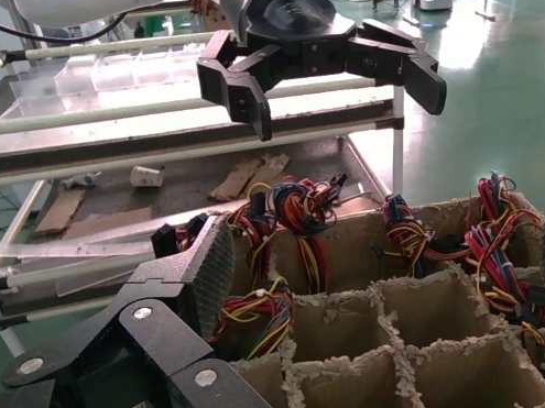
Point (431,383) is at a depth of 14.7 inches.
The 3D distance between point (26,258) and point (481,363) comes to 50.7 inches.
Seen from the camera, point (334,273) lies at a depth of 20.6 inches.
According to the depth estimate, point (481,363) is 14.5 inches from the camera.
